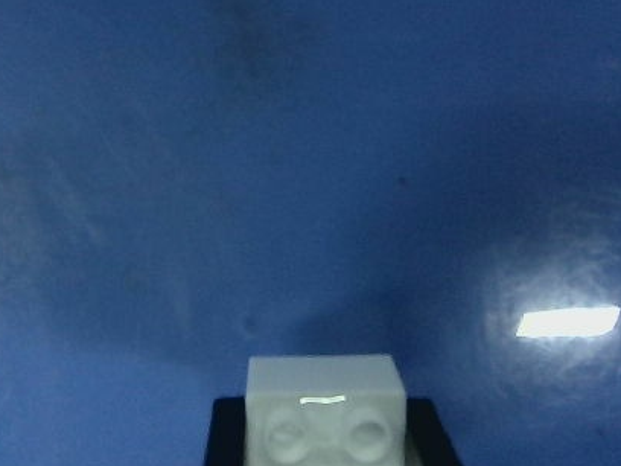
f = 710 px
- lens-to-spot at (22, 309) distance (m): 0.175
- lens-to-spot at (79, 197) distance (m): 0.168
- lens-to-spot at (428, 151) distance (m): 0.166
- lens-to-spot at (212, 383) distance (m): 0.180
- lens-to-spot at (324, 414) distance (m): 0.140
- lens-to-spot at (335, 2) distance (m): 0.155
